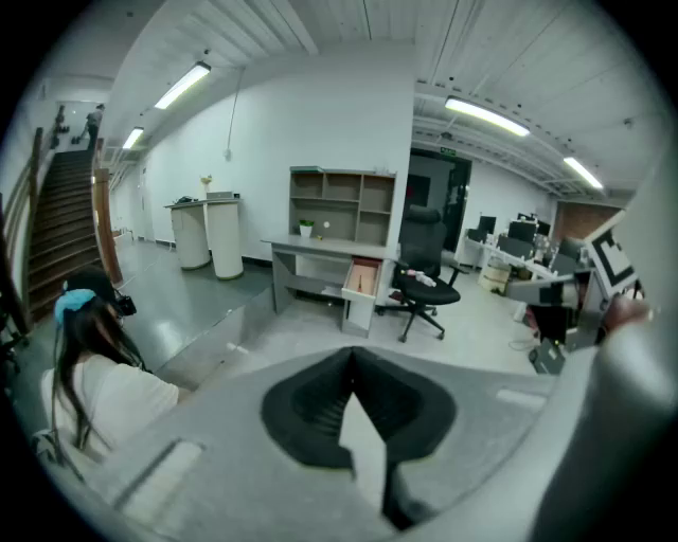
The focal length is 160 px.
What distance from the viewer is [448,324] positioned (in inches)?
58.86

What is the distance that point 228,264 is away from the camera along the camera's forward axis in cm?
137.2

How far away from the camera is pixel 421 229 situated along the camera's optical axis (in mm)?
1561

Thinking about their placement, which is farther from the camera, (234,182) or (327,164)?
(234,182)

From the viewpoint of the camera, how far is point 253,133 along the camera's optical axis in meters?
1.273

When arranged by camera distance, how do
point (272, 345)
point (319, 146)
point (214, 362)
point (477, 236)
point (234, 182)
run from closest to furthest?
point (214, 362)
point (272, 345)
point (319, 146)
point (234, 182)
point (477, 236)

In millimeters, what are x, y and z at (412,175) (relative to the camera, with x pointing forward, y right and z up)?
(3463, 1664, 2313)

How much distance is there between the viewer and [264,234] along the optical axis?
5.374ft

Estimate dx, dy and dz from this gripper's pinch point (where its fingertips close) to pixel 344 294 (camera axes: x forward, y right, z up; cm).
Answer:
(85.4, -0.9, -10.6)

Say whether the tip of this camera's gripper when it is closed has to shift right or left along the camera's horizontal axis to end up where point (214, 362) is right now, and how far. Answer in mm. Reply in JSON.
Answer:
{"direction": "left", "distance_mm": 882}

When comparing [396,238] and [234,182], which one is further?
[234,182]

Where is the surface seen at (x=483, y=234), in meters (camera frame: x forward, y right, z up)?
(2.654, 2.839, 0.703)

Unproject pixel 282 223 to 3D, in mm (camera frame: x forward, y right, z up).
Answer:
(1550, -643, 461)

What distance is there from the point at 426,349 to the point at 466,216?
365.7cm

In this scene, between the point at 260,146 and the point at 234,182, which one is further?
the point at 234,182

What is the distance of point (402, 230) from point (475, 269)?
11.469ft

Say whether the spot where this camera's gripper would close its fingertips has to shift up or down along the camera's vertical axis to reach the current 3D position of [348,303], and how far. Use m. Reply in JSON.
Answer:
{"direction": "down", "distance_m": 0.233}

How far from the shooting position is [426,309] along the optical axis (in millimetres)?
1642

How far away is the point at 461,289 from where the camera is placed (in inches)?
92.57

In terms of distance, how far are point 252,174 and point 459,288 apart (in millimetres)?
3361

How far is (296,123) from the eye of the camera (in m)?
1.171

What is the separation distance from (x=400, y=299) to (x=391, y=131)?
171.4 centimetres

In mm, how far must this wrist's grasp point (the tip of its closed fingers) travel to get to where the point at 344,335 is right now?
1301

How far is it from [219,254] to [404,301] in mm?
2040

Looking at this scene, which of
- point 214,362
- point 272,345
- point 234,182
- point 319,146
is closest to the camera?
point 214,362

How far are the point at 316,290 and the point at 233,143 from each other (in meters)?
1.944

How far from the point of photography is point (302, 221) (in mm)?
1358
